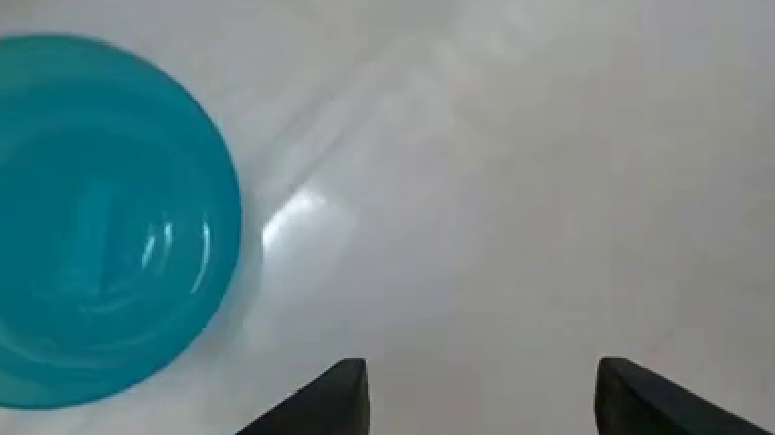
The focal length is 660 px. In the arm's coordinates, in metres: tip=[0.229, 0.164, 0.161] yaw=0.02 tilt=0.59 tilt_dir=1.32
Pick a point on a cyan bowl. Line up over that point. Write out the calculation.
Cyan bowl: at (39, 219)
Going straight down, the gripper lands at: (388, 409)
Offset right in the image ≈ -0.124 m
Offset up in the image ≈ 0.065 m
Image right, in the arm's axes = (cos(yaw), sin(yaw)) = (cos(0.02), sin(0.02)) = (1.000, 0.020)
Image up, in the arm's axes = (-sin(yaw), cos(yaw)) = (-0.020, 1.000)
Move = offset right × image right + offset up × image up = -0.124 × (1.000, 0.020) + 0.065 × (-0.020, 1.000) = (-0.125, 0.063) m
Goal = tip + move = (0.229, 0.164) + (-0.125, 0.063) = (0.104, 0.227) m
Distance to move = √((-0.125)² + 0.063²) = 0.140 m
Lined up before moving (within 0.02 m)? 0.140 ≥ 0.02, so no
